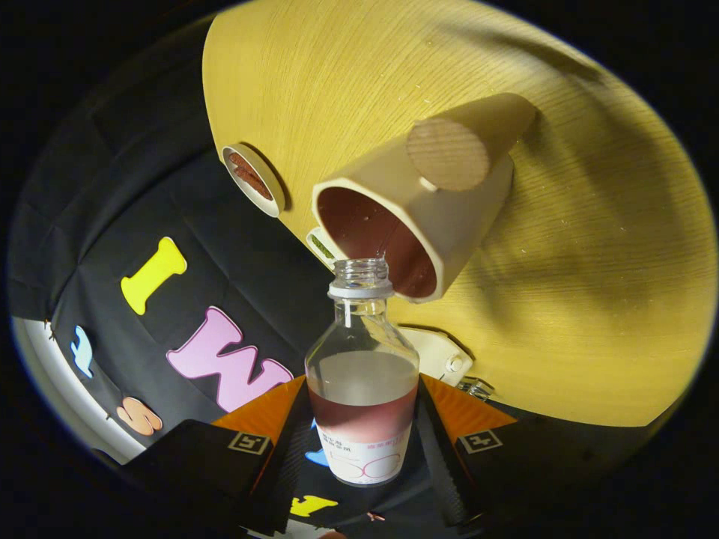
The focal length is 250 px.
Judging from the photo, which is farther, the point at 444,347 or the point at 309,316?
the point at 309,316

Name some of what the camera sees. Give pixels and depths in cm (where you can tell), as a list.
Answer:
- round white-rimmed coaster (253, 180)
- clear bottle (363, 388)
- wooden table (593, 300)
- beige cup (457, 217)
- white bracket (435, 351): 37.9 cm

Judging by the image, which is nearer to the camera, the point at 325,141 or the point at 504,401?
the point at 325,141

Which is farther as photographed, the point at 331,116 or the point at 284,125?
the point at 284,125

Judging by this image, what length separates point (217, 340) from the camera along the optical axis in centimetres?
61.9

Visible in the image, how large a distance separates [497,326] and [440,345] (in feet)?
0.388

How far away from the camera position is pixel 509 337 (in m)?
0.295

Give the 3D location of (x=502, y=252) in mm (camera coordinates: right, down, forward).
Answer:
(134, -19, 202)

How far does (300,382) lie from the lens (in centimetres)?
12.5

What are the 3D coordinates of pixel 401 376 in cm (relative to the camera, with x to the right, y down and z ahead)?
(1.9, 5.6, 10.1)

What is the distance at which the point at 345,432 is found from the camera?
0.097 meters

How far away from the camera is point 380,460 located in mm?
101

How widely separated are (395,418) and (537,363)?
1.082ft

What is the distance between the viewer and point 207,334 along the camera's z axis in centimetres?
61.6

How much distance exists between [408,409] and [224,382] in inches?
28.61

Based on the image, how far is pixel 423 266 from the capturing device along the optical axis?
5.97 inches

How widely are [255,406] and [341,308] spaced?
0.071 meters

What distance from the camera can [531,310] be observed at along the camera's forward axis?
0.732 ft
